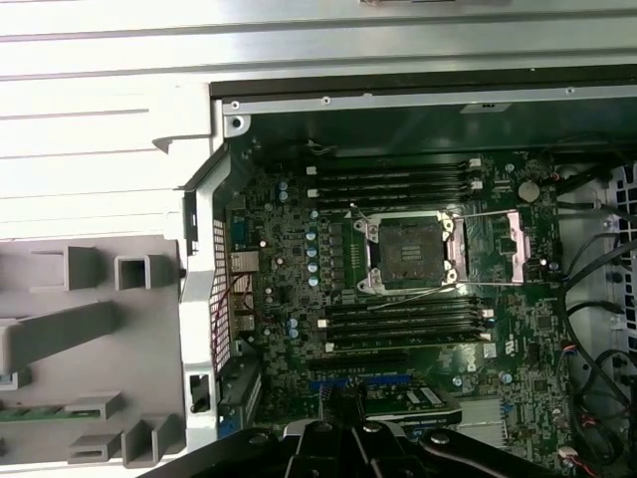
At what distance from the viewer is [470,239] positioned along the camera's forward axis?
36.7 centimetres

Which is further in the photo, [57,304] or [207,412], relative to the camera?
[57,304]

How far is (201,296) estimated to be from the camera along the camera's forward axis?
8.35 inches

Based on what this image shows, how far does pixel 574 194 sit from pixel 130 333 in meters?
0.453

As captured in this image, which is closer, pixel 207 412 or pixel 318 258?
pixel 207 412

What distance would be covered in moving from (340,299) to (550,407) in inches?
8.70

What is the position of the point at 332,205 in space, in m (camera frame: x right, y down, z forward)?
(0.014, -0.036, 0.362)

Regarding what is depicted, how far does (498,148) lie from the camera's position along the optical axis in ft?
1.202

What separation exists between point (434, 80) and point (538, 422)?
32.8 cm

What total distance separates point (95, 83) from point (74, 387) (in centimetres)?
29.4

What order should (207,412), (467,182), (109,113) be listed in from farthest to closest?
(109,113), (467,182), (207,412)

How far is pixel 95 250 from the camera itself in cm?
37.3

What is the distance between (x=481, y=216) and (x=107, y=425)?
402 mm

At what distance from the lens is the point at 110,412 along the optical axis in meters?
0.354

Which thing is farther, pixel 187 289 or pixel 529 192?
pixel 529 192

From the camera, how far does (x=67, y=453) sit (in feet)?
1.200

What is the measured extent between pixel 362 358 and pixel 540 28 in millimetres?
369

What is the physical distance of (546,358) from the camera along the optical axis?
14.36 inches

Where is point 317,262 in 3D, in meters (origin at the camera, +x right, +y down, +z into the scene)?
(0.000, 0.016, 0.361)

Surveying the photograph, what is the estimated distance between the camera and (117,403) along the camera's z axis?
36.5 cm

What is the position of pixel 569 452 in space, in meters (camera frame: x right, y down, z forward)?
(0.232, 0.191, 0.358)

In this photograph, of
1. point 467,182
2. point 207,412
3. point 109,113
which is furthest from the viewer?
point 109,113

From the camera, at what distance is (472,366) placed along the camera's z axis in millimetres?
363
